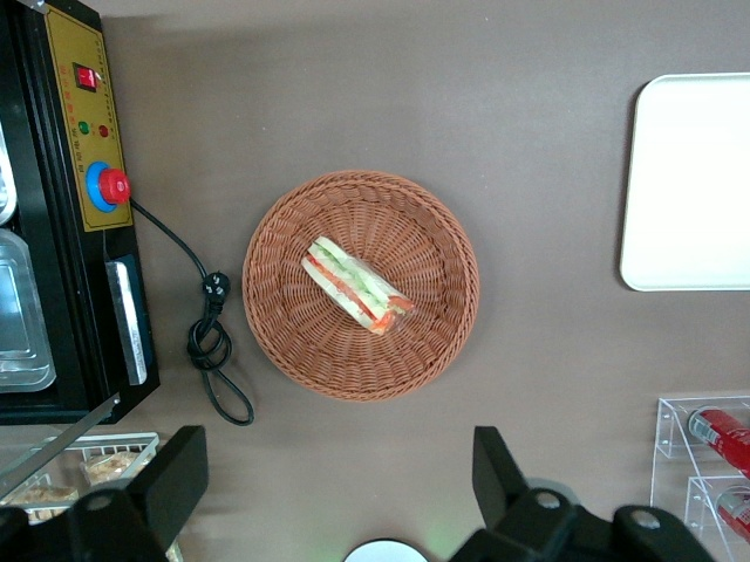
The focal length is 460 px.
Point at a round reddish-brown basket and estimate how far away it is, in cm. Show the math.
Location: (281, 315)
Edges: (243, 286), (478, 286)
Apparent size = 478 - 243 = 235 px
Real size ≈ 29.0 cm
Depth = focal length * real size / apparent size = 460 * 29.0 / 235 = 56.8 cm
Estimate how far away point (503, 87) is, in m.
0.56
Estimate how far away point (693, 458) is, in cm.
64.6
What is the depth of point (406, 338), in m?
0.62
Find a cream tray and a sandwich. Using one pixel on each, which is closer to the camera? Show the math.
Cream tray: pixel (690, 180), depth ≈ 56.9 cm
Sandwich: pixel (355, 286), depth ≈ 51.6 cm
Comparison: 51.6 < 56.9
Answer: sandwich
